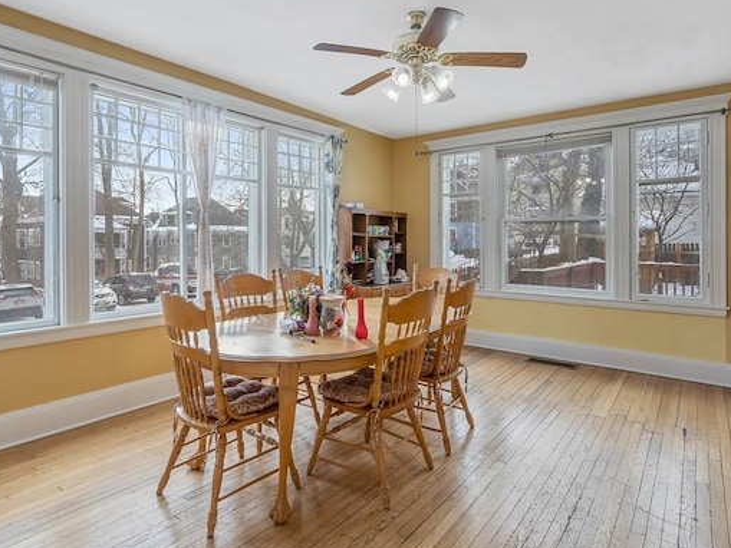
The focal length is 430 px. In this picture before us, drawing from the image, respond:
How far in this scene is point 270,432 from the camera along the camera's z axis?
10.00ft

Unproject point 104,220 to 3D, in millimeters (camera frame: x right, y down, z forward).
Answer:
(-1955, -406, 3290)

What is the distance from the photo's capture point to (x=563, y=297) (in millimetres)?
4728

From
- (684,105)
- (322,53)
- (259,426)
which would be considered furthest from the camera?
(684,105)

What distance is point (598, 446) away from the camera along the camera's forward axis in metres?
2.74

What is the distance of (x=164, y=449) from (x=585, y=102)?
4826 millimetres

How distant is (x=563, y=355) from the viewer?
4727 millimetres

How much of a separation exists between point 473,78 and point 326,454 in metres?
3.23

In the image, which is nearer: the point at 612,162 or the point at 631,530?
the point at 631,530

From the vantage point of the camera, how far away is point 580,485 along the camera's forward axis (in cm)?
230

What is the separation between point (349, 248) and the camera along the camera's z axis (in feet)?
16.6

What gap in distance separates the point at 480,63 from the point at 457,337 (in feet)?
5.49

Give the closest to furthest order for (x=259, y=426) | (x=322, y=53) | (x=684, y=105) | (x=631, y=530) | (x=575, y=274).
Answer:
(x=631, y=530) < (x=259, y=426) < (x=322, y=53) < (x=684, y=105) < (x=575, y=274)

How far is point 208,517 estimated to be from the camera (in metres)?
1.96

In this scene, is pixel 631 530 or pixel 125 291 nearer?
pixel 631 530

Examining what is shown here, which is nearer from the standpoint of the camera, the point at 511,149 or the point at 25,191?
the point at 25,191

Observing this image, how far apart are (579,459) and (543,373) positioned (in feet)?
5.75

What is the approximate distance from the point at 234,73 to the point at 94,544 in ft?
11.3

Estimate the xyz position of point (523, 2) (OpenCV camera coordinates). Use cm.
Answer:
(96, -164, 255)

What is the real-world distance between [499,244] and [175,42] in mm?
3889

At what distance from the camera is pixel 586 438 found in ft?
9.38

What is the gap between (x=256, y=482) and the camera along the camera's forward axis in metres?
2.21

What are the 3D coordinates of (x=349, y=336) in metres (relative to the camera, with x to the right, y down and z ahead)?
(-0.08, 0.34, 2.39)
